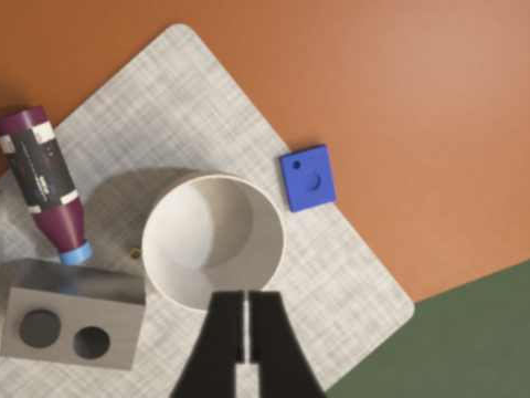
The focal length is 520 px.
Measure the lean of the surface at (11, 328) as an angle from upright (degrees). 90
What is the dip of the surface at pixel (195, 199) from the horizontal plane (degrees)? 0
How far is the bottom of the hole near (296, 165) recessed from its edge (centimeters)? 0.6
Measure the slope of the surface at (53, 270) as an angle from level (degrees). 90
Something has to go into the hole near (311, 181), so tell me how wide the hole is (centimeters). 2.0
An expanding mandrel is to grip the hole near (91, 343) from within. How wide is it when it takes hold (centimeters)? 3.4
